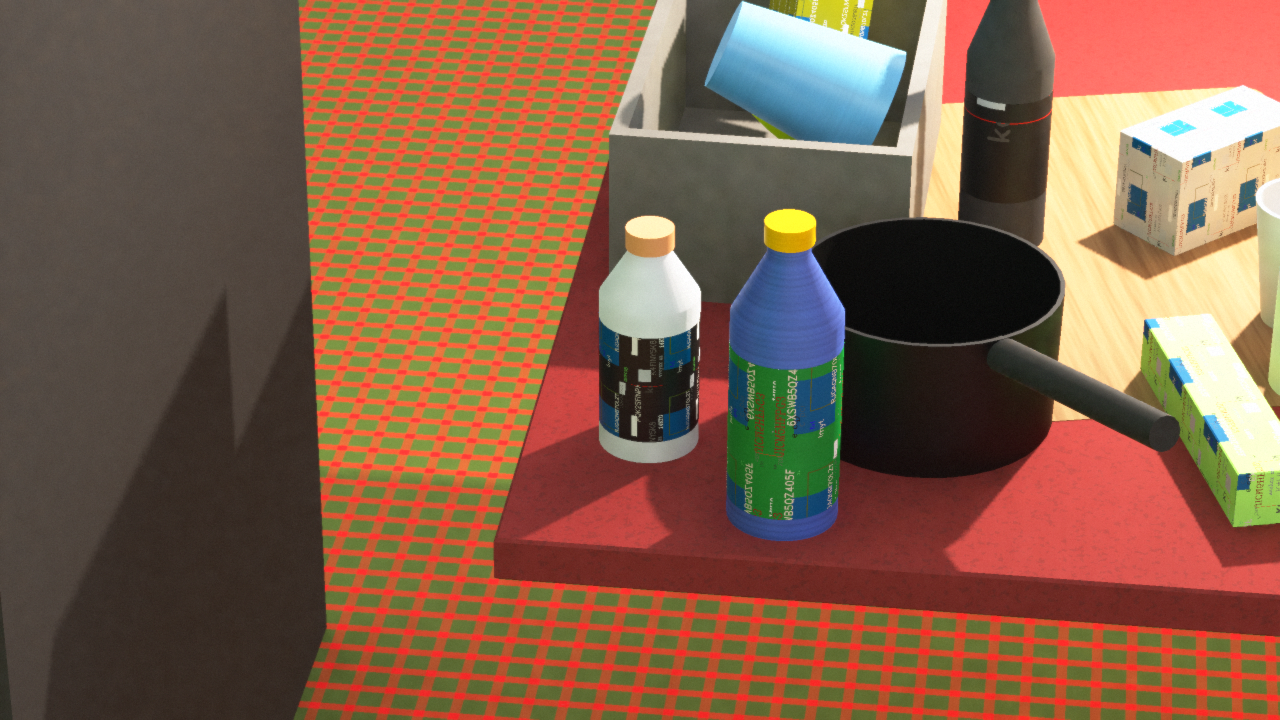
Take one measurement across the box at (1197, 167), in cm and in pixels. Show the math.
Real span ≈ 9.4 cm
Edge pixels: (1176, 110), (1223, 236)
Span in the image = sqrt((1223 - 1176)^2 + (236 - 110)^2) = 134 px
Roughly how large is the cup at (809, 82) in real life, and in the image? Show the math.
Real span ≈ 11.9 cm
Edge pixels: (716, 53), (888, 107)
Span in the image = sqrt((888 - 716)^2 + (107 - 53)^2) = 180 px
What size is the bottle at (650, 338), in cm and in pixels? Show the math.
Real span ≈ 15.7 cm
Edge pixels: (650, 216), (650, 462)
Span in the image = 462 - 216 = 246 px
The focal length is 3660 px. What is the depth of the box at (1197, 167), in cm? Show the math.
Depth = focal length * real span / span in the image = 3660 * 9.4 / 134 = 256.7 cm
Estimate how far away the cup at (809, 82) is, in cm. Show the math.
Depth = focal length * real span / span in the image = 3660 * 11.9 / 180 = 242.0 cm
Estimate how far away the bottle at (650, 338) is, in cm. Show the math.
Depth = focal length * real span / span in the image = 3660 * 15.7 / 246 = 233.6 cm
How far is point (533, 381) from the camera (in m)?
3.718
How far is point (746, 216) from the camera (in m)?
2.423
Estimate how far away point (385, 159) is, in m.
4.153
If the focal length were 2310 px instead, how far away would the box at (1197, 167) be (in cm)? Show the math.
Depth = focal length * real span / span in the image = 2310 * 9.4 / 134 = 162.0 cm
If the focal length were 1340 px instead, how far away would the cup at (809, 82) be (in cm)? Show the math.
Depth = focal length * real span / span in the image = 1340 * 11.9 / 180 = 88.6 cm
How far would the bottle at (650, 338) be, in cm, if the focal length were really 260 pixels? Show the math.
Depth = focal length * real span / span in the image = 260 * 15.7 / 246 = 16.6 cm
